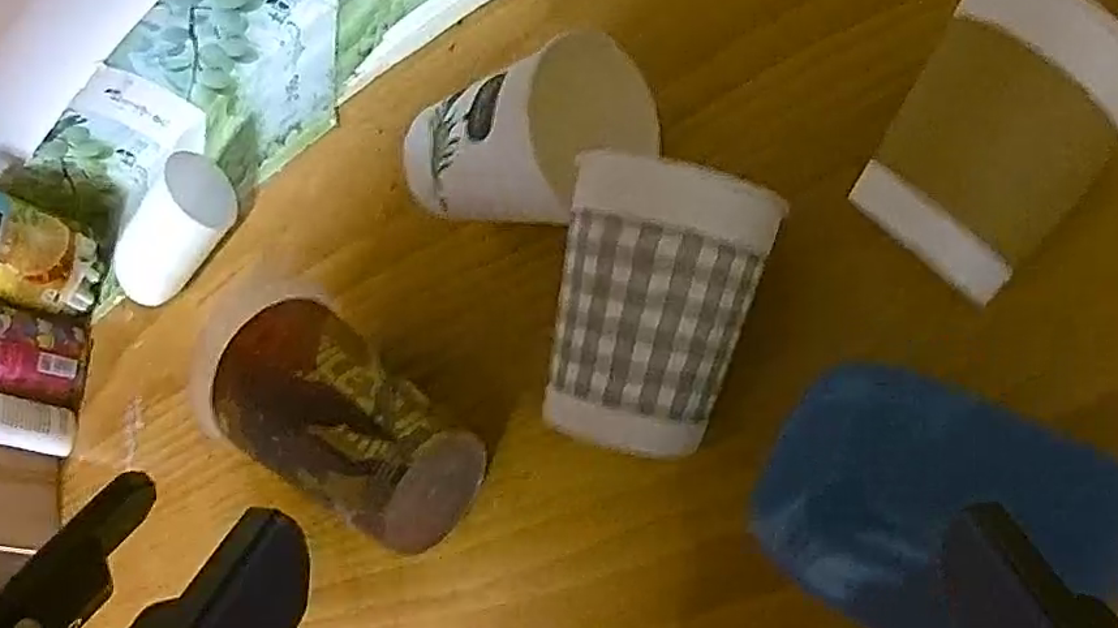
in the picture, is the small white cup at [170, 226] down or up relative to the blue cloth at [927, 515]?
Up

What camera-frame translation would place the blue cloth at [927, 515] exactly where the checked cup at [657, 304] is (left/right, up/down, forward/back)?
Left by 6.2 cm; up by 4.9 cm; forward by 5.6 cm

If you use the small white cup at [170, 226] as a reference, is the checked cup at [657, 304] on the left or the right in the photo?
Right

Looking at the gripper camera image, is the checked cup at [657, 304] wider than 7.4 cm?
No

